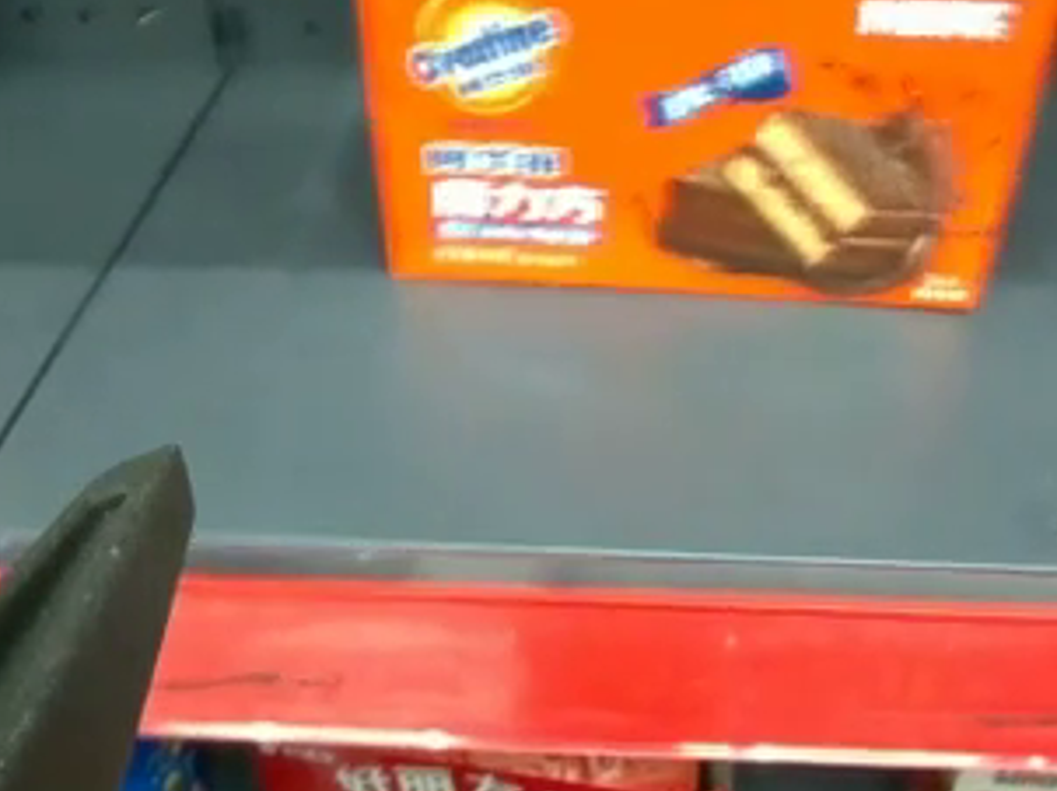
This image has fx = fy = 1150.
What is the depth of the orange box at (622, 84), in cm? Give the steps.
Real span ≈ 17.3 cm
Endpoints: (365, 69), (1035, 109)
Span in pixels = √((1035 − 365)² + (109 − 69)²) = 671 px
Distance = focal length × real span ÷ span in pixels = 1150 × 17.3 ÷ 671 = 29.6 cm
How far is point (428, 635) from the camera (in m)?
0.261
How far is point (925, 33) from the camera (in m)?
0.279
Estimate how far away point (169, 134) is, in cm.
43.1
